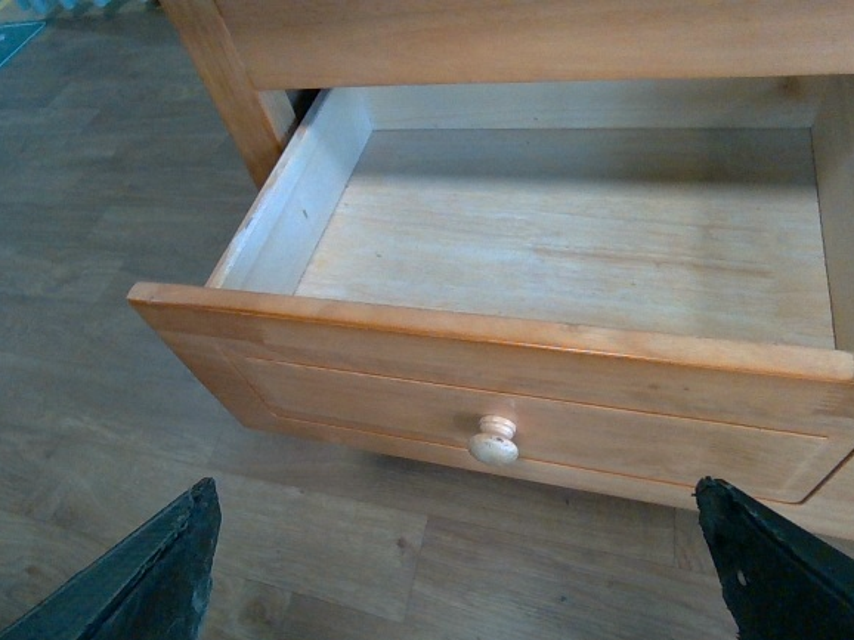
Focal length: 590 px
fingertip plane to the drawer near (491,342):
5.1 inches
the drawer near (491,342) horizontal side vs hand:
right
